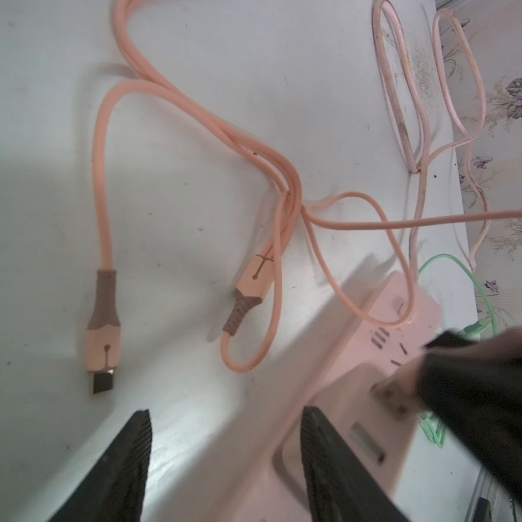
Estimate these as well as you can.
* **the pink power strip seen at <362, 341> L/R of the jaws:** Right
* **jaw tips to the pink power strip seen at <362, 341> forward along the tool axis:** 0.072 m
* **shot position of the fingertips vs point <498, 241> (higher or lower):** Lower
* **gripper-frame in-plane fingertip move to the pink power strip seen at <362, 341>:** Right 0.080 m and down 0.033 m
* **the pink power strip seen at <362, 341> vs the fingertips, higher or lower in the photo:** Higher
